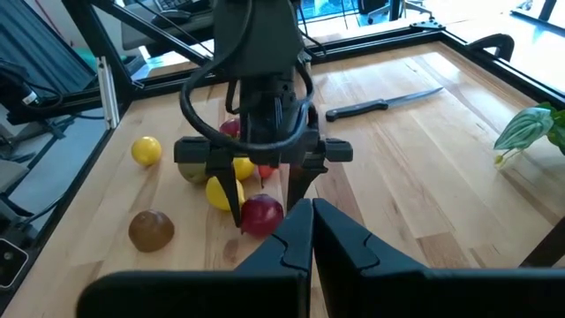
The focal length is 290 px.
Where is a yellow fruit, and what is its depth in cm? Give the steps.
Pixel: (146, 147)
Endpoints: (133, 155), (159, 146)
Span in pixels = sqrt((159 - 133)**2 + (155 - 146)**2) = 28 px
Real span ~ 4.1 cm
Depth = focal length * real span / span in pixels = 290 * 4.1 / 28 = 42.5 cm
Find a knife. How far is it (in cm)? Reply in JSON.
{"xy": [381, 104], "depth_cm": 47.6}
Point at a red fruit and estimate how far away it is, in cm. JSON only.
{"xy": [261, 208], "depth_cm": 30.8}
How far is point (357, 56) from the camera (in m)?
0.64
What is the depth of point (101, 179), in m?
0.45
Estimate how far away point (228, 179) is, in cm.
28.4
